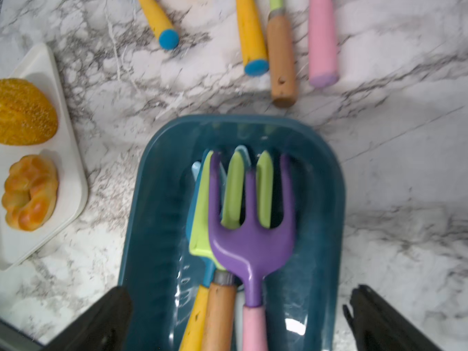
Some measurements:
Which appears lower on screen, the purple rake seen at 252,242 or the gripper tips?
the gripper tips
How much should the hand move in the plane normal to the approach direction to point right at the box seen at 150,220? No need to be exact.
84 mm to the left and 46 mm down
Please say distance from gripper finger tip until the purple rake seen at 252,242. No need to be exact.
around 90 mm
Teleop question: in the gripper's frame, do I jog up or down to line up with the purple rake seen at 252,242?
down
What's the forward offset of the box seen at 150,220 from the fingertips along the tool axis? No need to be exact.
around 109 mm
